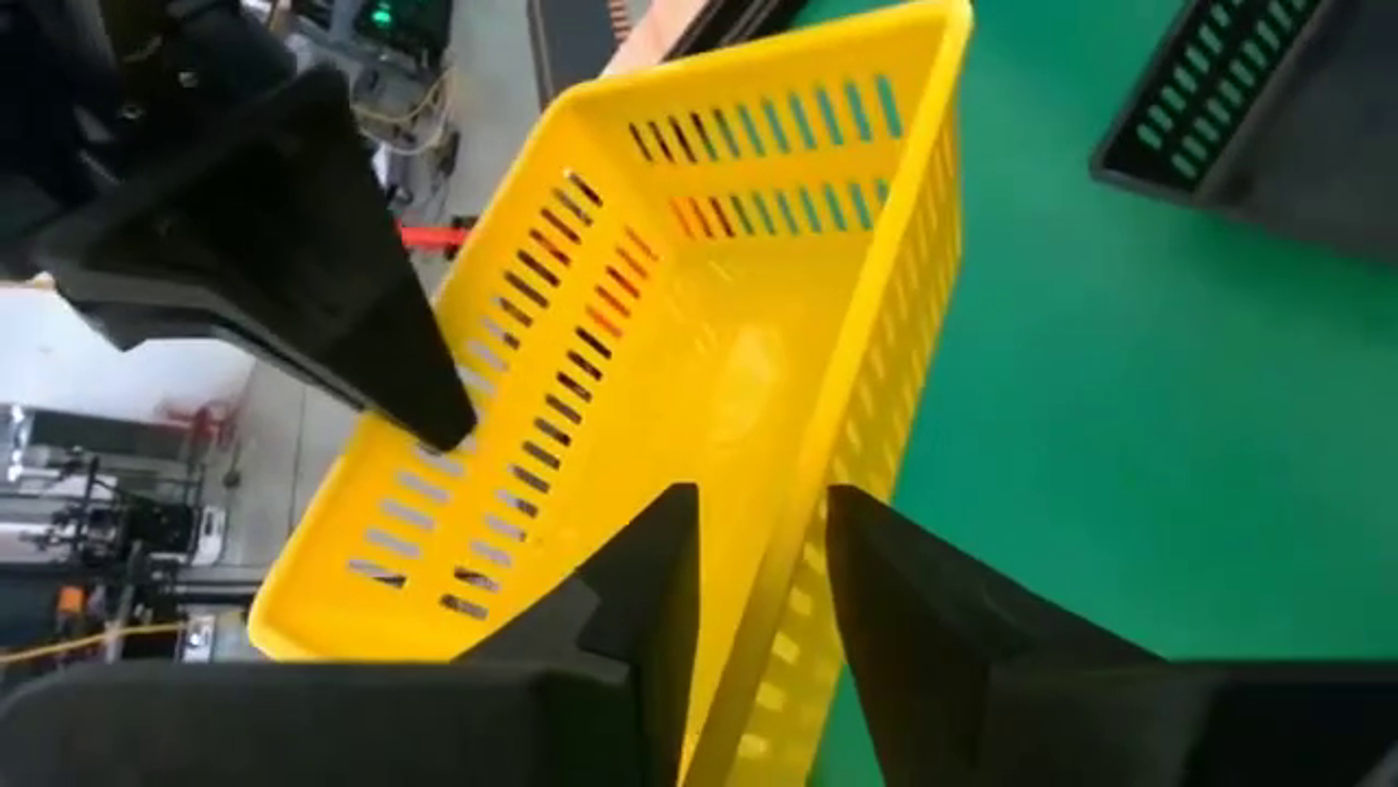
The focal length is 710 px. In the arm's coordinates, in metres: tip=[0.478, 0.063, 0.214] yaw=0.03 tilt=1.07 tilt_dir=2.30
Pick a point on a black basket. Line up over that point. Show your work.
Black basket: pixel (1254, 130)
Spot straight below the gripper: (1214, 610)
Error right in the picture ≈ 0.055 m
Error up in the picture ≈ 0.160 m
Picture right, in the arm's axes = (cos(yaw), sin(yaw)) = (cos(0.03), sin(0.03)) = (1.000, 0.030)
Picture up, in the arm's axes = (-sin(yaw), cos(yaw)) = (-0.030, 1.000)
Move = error right × picture right + error up × picture up = 0.055 × (1.000, 0.030) + 0.160 × (-0.030, 1.000) = (0.050, 0.162) m
New position = tip + move = (0.478, 0.063) + (0.050, 0.162) = (0.528, 0.225) m
Length of the move = √(0.050² + 0.162²) = 0.170 m
Lined up already (within 0.02 m)? 0.170 ≥ 0.02, so no
